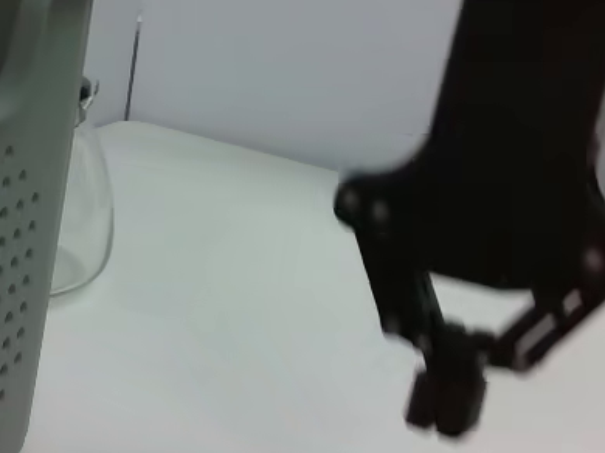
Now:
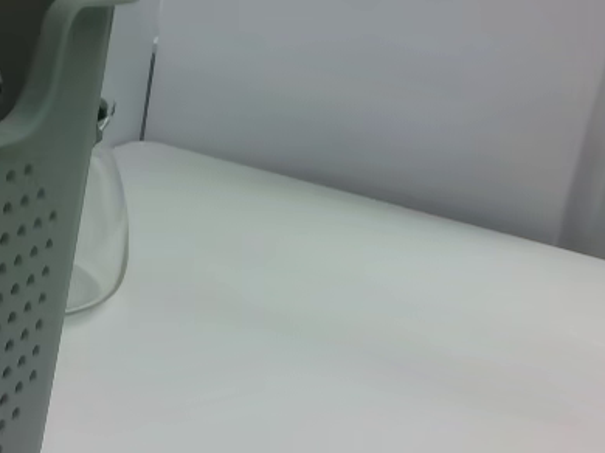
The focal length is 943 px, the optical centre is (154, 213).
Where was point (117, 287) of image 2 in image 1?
[102, 268]
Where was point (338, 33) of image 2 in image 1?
[322, 10]
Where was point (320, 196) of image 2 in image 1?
[305, 174]
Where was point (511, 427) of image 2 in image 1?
[495, 402]
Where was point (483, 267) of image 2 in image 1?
hidden
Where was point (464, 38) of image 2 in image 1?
[448, 13]
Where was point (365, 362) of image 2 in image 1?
[350, 339]
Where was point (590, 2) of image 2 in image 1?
out of view
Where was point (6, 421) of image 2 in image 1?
out of view
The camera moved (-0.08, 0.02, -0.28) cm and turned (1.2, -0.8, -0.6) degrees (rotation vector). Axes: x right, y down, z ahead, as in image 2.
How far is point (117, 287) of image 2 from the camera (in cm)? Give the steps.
Same point in image 1: (102, 268)
Lens distortion: small
With the camera's turn undone = (102, 268) rotated by (-1.2, 0.8, 0.6) degrees = (114, 287)
Disparity in x = 114 - 117 = -3 px, too small to triangulate
Estimated depth: about 57.1 cm
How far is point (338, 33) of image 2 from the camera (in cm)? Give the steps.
Same point in image 1: (322, 10)
Lens distortion: small
With the camera's turn undone = (322, 10) rotated by (-1.2, 0.8, 0.6) degrees = (337, 32)
Disparity in x = 337 - 338 = -1 px, too small to triangulate
Estimated depth: about 87.1 cm
